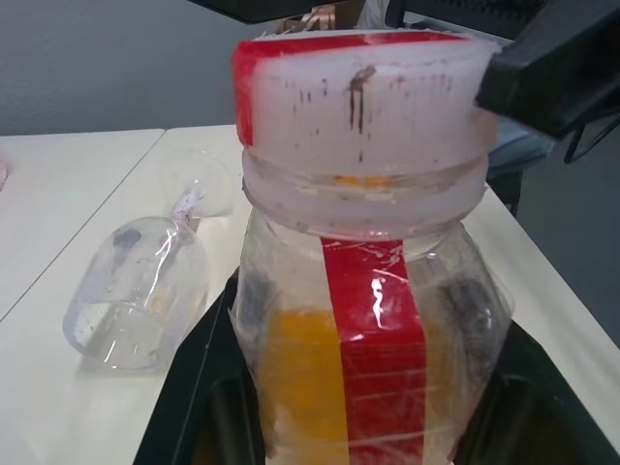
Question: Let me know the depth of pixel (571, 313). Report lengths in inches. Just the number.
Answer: 9.9

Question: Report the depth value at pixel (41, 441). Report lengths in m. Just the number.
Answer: 0.190

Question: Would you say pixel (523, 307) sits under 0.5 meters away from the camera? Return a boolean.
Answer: True

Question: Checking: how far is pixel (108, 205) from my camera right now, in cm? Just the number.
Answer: 38.4

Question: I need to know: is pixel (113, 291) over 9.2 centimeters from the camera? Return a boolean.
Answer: True

